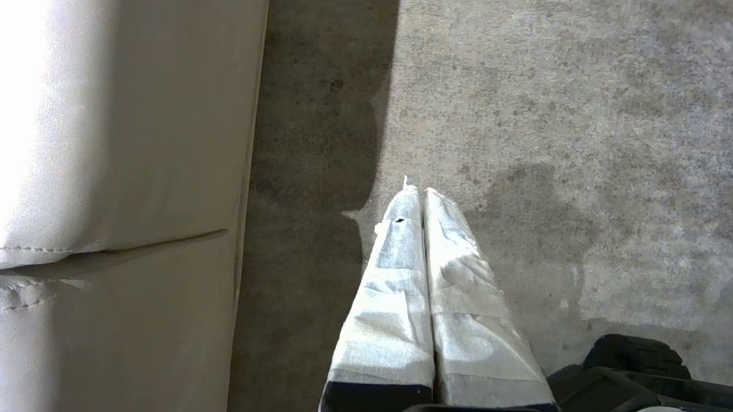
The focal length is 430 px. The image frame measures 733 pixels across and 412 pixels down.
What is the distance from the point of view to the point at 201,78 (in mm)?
258

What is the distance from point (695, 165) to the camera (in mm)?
563

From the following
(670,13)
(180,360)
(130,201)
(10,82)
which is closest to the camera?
(10,82)

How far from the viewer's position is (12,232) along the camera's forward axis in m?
0.160

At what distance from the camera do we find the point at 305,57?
57.2cm

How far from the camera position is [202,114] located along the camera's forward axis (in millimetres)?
267

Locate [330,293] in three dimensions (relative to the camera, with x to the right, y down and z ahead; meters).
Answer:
(-0.049, 0.119, 0.576)

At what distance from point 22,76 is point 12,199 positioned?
44 mm

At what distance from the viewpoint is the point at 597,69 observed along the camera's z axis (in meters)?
0.564

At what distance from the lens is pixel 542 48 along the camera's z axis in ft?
1.855

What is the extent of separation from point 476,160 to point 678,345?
38.1 centimetres

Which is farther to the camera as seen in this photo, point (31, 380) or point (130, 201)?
point (130, 201)

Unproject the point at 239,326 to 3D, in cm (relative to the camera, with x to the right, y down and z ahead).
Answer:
(-17.3, 16.3, 57.7)

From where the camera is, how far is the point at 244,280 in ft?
1.888

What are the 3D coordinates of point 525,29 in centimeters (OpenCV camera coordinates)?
(20.9, -23.2, 56.6)

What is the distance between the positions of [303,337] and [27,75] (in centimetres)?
47.8

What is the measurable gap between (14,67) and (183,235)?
0.492 ft

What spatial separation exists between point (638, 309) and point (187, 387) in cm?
56.8

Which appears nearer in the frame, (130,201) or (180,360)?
(130,201)

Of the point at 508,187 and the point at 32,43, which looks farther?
the point at 508,187

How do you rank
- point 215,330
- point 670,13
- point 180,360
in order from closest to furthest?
point 180,360
point 215,330
point 670,13

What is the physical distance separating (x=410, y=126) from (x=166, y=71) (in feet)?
1.293

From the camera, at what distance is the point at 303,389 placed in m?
0.579
